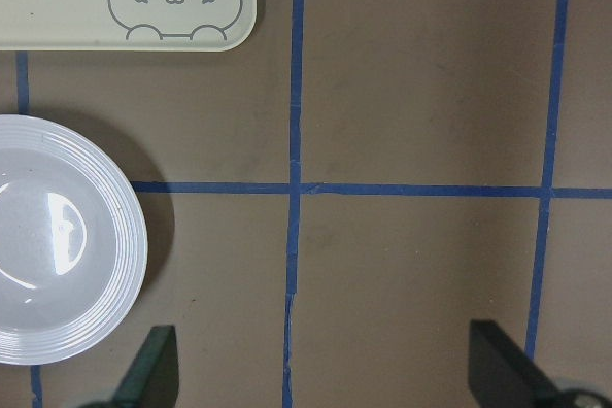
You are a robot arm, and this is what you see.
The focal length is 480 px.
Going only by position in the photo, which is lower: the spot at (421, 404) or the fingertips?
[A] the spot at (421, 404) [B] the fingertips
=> [A] the spot at (421, 404)
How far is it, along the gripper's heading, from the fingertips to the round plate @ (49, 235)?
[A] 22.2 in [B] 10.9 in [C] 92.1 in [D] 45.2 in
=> [B] 10.9 in
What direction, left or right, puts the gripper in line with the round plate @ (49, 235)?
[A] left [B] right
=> [A] left
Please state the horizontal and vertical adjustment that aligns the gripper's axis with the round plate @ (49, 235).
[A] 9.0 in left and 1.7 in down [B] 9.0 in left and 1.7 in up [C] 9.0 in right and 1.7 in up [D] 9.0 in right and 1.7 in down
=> [A] 9.0 in left and 1.7 in down
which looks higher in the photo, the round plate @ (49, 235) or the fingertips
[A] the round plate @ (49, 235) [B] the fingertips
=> [A] the round plate @ (49, 235)
